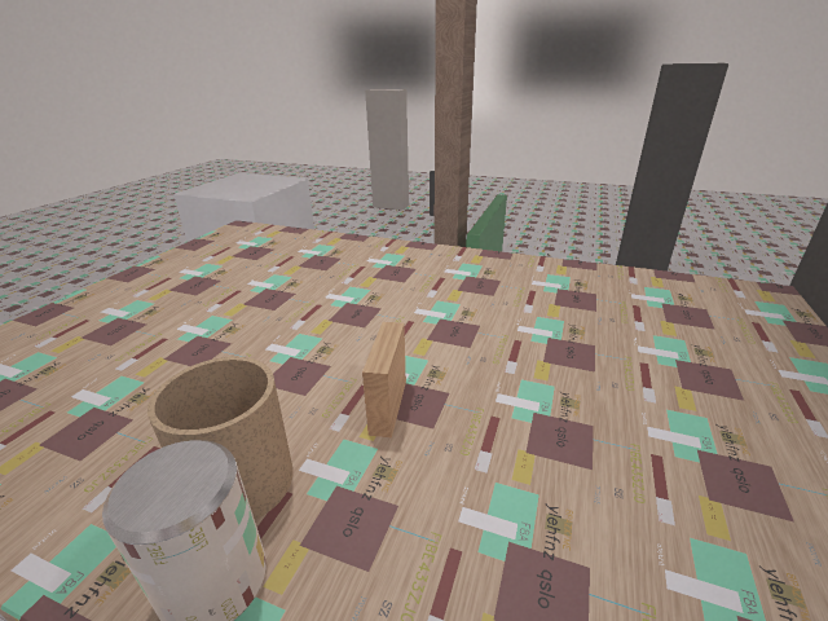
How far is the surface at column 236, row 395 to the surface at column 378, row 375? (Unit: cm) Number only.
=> 13
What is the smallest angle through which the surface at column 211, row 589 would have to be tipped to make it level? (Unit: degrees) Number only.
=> 90
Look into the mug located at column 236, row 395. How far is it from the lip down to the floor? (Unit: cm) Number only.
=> 10
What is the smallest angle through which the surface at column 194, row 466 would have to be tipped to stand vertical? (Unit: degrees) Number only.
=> 90
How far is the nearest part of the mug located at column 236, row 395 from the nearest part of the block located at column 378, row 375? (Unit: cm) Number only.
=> 8
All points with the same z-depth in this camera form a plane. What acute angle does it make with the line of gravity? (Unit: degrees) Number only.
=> 30
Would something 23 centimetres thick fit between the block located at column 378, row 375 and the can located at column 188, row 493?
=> no
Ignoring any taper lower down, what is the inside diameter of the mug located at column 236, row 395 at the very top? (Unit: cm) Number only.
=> 8
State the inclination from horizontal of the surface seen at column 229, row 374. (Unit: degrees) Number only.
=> 90
